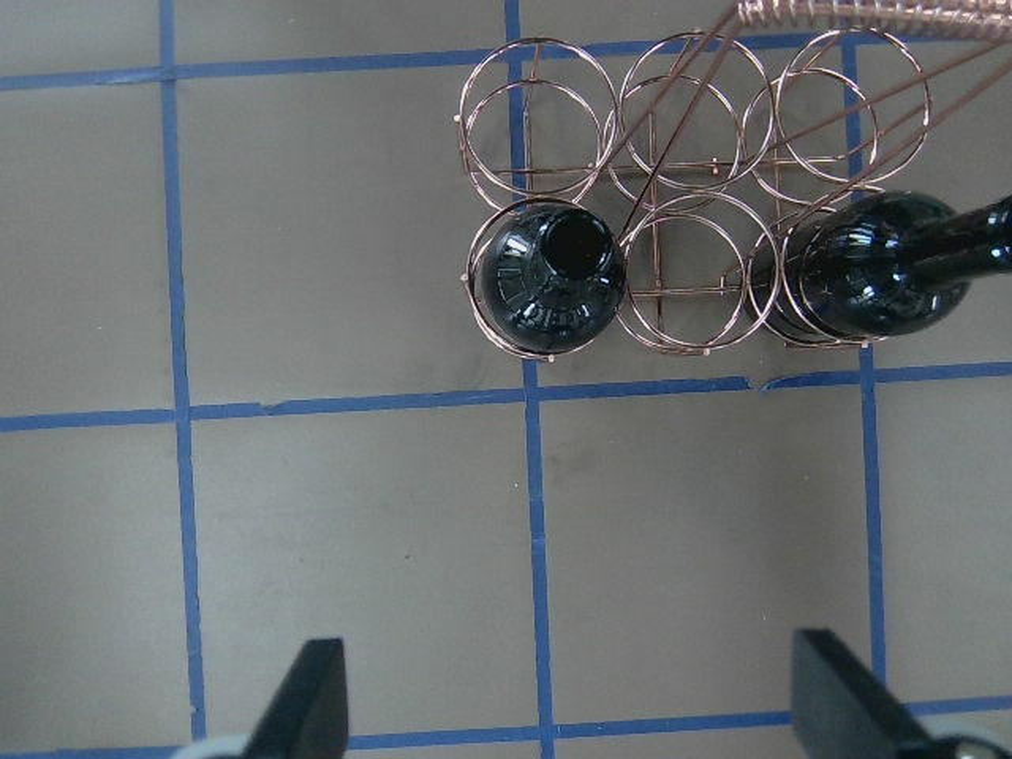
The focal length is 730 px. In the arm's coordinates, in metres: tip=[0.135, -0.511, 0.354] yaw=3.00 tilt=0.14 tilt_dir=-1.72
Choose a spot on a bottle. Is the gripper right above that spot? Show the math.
Bottle: at (554, 268)
Spot straight below the gripper: (529, 485)
Error right in the picture ≈ 0.006 m
Error up in the picture ≈ 0.103 m
Picture right, in the arm's axes = (cos(yaw), sin(yaw)) = (cos(3.00), sin(3.00)) = (-0.990, 0.141)
Picture up, in the arm's axes = (-sin(yaw), cos(yaw)) = (-0.141, -0.990)
Move = error right * picture right + error up * picture up = 0.006 * (-0.990, 0.141) + 0.103 * (-0.141, -0.990) = (-0.020, -0.101) m
Target = tip + move = (0.135, -0.511) + (-0.020, -0.101) = (0.115, -0.612) m
Distance to move = sqrt((-0.020)^2 + (-0.101)^2) = 0.103 m
Lined up (within 0.02 m)? 0.103 >= 0.02, so no
